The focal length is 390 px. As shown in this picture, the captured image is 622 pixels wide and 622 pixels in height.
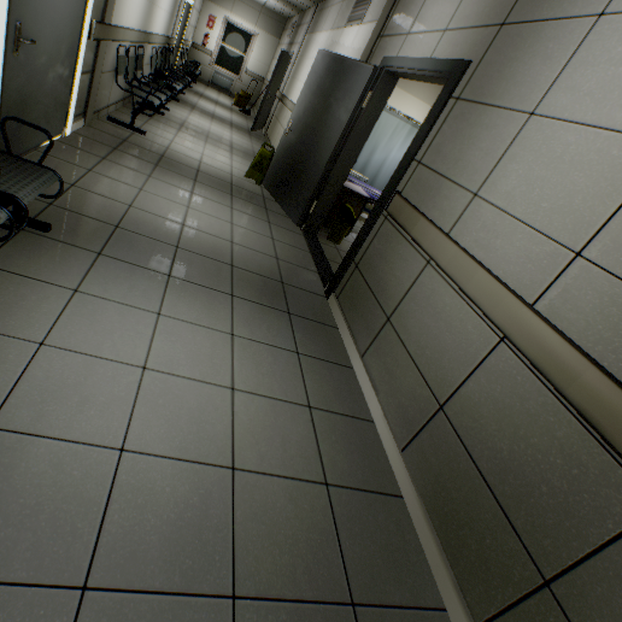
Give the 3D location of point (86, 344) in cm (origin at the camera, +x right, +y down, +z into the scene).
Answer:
(-119, 17, 195)

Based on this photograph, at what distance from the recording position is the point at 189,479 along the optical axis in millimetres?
1665

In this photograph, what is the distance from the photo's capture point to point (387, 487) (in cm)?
219

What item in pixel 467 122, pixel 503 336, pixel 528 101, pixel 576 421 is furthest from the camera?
pixel 467 122

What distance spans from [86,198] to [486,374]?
130 inches

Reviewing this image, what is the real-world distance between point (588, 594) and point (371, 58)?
518cm

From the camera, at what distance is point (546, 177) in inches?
77.3

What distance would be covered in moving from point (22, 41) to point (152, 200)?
1537 mm

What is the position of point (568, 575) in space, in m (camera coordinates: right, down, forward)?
(0.88, 0.91, 1.45)

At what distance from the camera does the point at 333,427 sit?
236cm

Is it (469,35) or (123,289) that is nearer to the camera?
(123,289)

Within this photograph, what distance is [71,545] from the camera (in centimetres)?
128

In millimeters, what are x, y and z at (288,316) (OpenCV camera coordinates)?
(-196, 37, 3165)

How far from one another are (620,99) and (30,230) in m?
3.34

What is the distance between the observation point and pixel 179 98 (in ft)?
30.7

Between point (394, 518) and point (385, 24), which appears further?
point (385, 24)

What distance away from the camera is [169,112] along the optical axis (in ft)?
24.4

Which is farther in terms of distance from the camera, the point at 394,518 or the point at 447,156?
the point at 447,156

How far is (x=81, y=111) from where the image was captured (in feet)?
14.2

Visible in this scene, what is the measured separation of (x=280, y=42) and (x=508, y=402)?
1610 cm

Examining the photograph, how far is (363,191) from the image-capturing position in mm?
5640

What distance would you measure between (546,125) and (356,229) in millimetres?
4531

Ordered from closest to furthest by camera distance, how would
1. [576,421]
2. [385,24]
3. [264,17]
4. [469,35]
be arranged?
[576,421] < [469,35] < [385,24] < [264,17]
